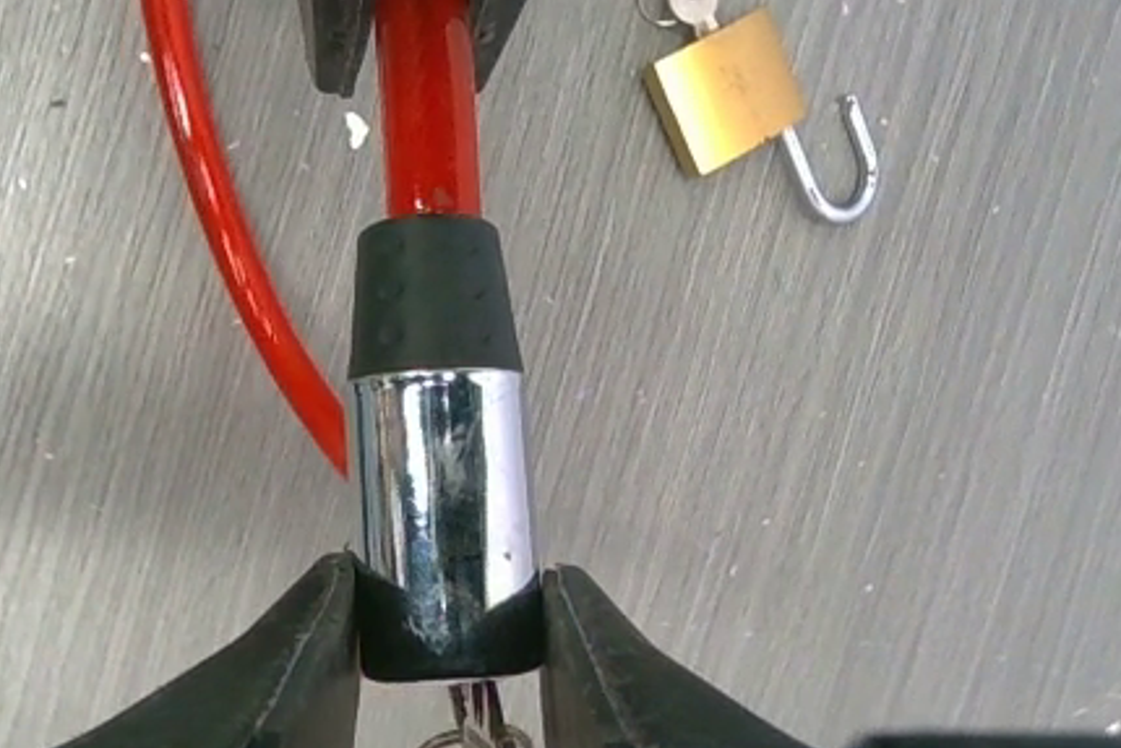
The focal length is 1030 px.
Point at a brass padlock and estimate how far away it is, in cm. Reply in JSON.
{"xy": [726, 95], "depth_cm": 33.1}
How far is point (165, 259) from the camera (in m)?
0.297
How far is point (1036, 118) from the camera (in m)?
0.394
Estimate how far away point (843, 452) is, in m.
0.386
